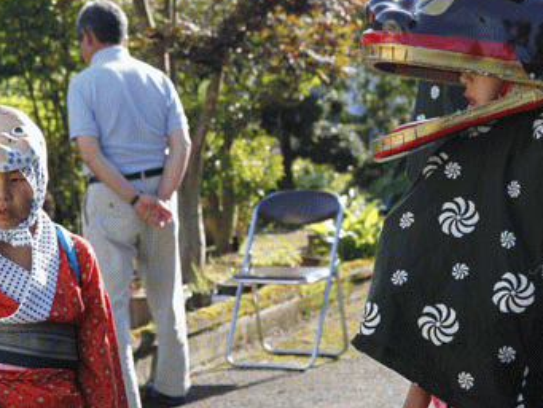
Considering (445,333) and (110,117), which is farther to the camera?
(110,117)

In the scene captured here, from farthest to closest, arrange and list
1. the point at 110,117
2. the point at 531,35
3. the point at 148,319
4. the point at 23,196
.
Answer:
the point at 148,319, the point at 110,117, the point at 23,196, the point at 531,35

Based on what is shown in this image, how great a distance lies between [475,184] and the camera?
2.72m

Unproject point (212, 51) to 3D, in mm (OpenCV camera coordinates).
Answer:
(-366, -946, 7699)

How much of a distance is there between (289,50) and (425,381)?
18.1 feet

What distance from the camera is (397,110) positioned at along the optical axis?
47.3 feet

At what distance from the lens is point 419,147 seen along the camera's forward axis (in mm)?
2799

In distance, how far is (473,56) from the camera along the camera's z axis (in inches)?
104

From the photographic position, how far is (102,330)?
10.6 ft

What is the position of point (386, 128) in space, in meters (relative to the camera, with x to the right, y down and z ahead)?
(1.34, -0.88, 14.37)

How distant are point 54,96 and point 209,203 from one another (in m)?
1.78

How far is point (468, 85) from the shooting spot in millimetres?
2783

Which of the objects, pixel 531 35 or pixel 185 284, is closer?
pixel 531 35

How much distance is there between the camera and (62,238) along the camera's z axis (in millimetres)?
3300

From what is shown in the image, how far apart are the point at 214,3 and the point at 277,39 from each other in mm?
1420

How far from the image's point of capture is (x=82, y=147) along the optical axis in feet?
20.0

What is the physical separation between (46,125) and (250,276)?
2801 millimetres

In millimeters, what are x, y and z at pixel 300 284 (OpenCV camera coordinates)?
(181, 508, 7804)

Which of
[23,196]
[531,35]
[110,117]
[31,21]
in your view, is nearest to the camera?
[531,35]

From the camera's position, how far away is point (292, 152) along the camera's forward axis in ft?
43.5

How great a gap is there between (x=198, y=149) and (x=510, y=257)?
6.21 metres

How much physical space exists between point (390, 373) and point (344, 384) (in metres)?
0.36

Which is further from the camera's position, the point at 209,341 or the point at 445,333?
the point at 209,341
